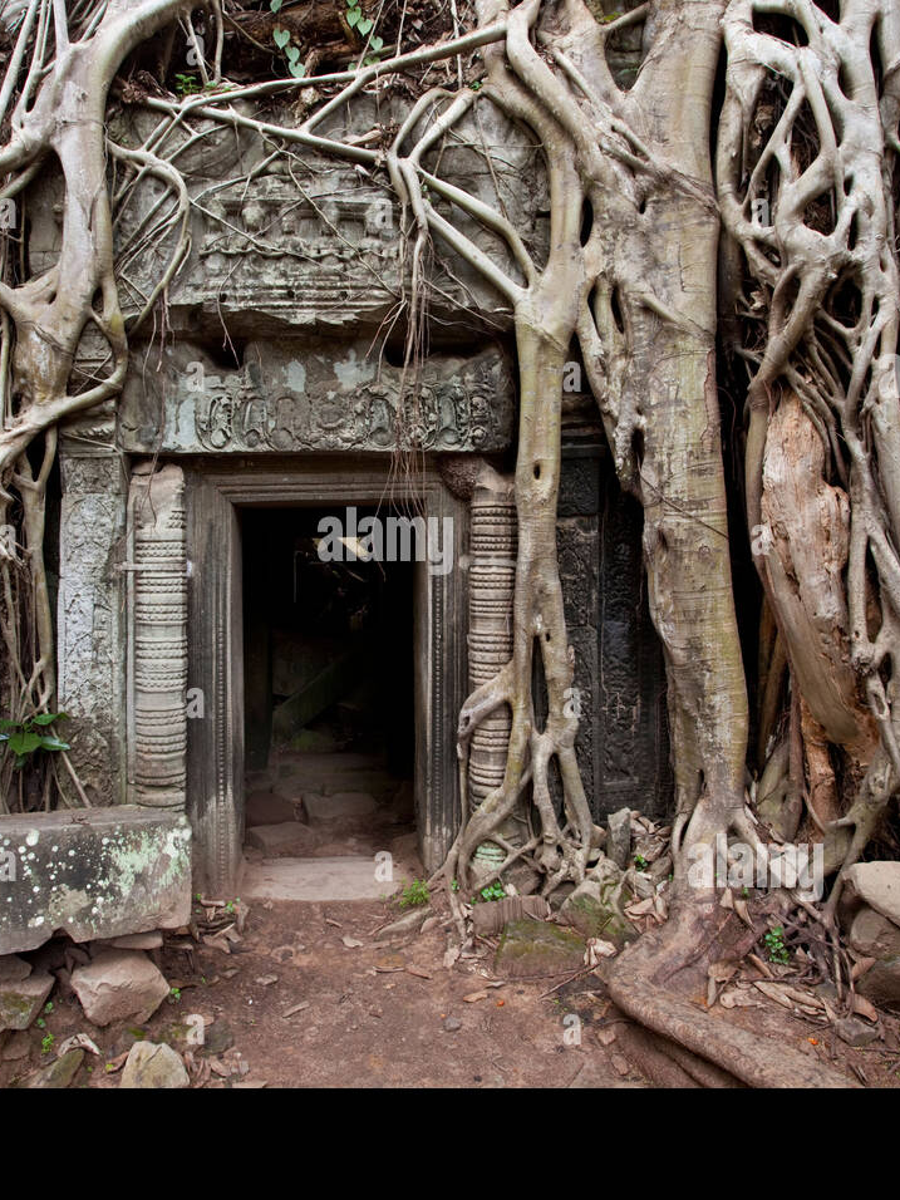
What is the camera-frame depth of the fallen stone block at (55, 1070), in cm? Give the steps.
Edges: (27, 1087), (82, 1048)
Actual size parallel to the image plane ≈ 21.7 cm
Size in pixels = √((82 − 27)² + (1087 − 1048)²) = 67 px
Focal length ≈ 830 px
Distance = focal length × actual size ÷ size in pixels = 830 × 21.7 ÷ 67 = 268.8 cm
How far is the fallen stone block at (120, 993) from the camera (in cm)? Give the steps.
Edges: (71, 988), (169, 988)
Actual size parallel to the image plane ≈ 34.1 cm
Size in pixels = 169 − 71 = 98 px
Distance = focal length × actual size ÷ size in pixels = 830 × 34.1 ÷ 98 = 288.8 cm
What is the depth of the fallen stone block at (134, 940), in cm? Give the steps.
Edges: (104, 944), (162, 935)
Actual size parallel to the image plane ≈ 20.9 cm
Size in pixels = √((162 − 104)² + (944 − 935)²) = 59 px
Distance = focal length × actual size ÷ size in pixels = 830 × 20.9 ÷ 59 = 294.0 cm
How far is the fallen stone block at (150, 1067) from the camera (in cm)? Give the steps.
Edges: (119, 1080), (190, 1080)
Actual size parallel to the image plane ≈ 22.9 cm
Size in pixels = 190 − 119 = 71 px
Distance = focal length × actual size ÷ size in pixels = 830 × 22.9 ÷ 71 = 267.7 cm
